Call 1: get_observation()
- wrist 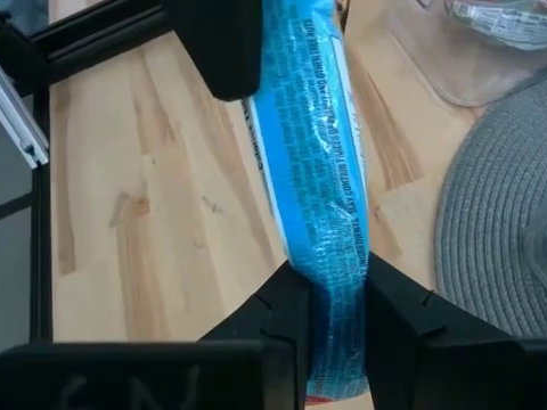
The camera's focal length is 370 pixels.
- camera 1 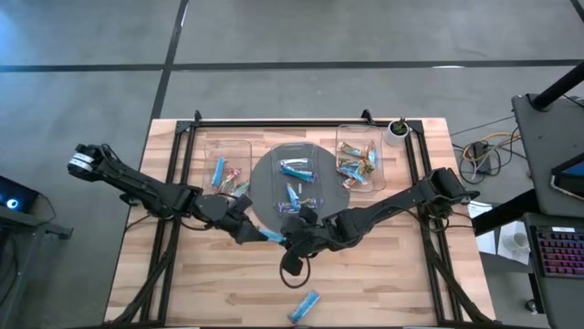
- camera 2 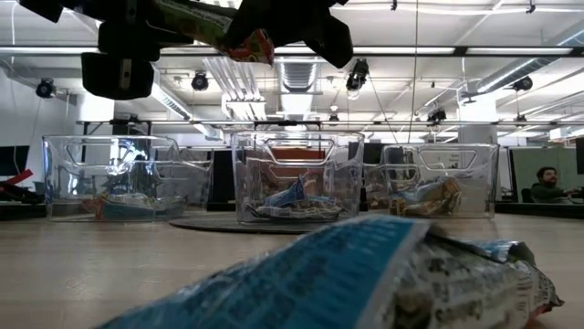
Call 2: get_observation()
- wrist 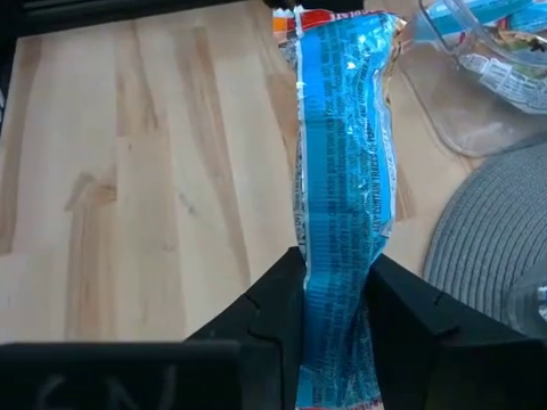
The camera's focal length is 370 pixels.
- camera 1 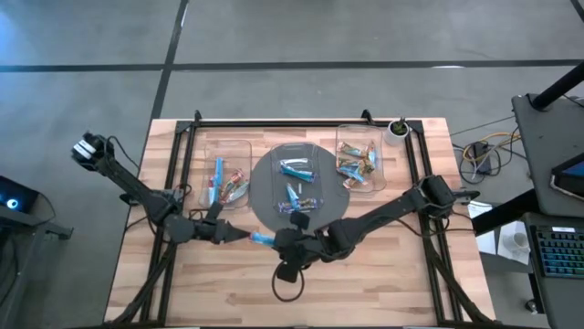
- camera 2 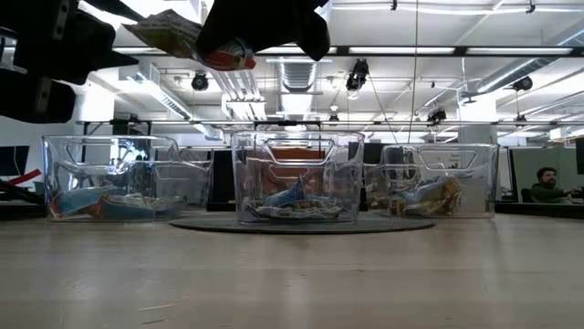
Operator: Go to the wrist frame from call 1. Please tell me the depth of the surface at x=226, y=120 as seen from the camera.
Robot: 34.7 cm.
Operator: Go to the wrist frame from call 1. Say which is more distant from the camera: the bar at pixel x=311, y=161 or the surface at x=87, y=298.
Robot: The surface at x=87, y=298.
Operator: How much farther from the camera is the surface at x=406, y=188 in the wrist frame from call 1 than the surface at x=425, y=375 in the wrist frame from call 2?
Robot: 21.1 cm.
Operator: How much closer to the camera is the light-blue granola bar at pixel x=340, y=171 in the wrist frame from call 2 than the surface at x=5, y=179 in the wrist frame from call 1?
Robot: 31.2 cm.
